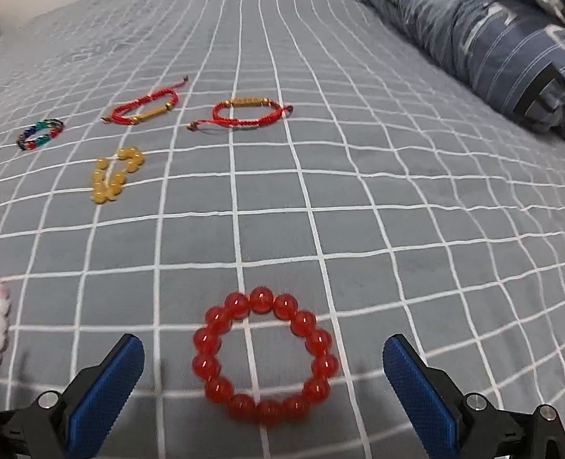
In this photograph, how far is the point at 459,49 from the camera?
434 millimetres

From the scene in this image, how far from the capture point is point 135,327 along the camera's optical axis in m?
0.139

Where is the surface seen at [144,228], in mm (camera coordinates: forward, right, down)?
(177, -89, -2)

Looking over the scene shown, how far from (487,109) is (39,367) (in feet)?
2.122

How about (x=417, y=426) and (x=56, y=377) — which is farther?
(x=56, y=377)

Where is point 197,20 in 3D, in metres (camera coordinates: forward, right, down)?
(0.547, -0.187, -0.493)

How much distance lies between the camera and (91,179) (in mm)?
197

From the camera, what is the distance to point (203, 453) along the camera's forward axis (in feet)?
0.340

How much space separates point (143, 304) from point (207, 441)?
8.1 centimetres

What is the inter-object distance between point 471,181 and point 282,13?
2.142ft

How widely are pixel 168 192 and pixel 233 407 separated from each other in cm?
14.5

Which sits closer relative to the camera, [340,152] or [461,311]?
[461,311]

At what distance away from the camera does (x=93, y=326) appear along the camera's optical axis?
13.4 cm

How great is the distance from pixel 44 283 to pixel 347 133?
27.3 cm

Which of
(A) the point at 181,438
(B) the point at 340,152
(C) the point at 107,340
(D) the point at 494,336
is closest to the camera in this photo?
(A) the point at 181,438

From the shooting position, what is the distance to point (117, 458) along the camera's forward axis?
0.092 m

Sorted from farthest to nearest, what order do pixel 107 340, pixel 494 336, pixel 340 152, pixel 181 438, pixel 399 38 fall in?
1. pixel 399 38
2. pixel 340 152
3. pixel 494 336
4. pixel 107 340
5. pixel 181 438

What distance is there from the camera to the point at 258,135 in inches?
9.67

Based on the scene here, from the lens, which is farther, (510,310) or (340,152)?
(340,152)

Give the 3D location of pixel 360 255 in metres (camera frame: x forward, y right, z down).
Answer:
(0.184, 0.050, 0.016)

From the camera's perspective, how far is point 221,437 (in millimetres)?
111

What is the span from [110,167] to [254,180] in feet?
0.390

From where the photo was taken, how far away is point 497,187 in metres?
0.246
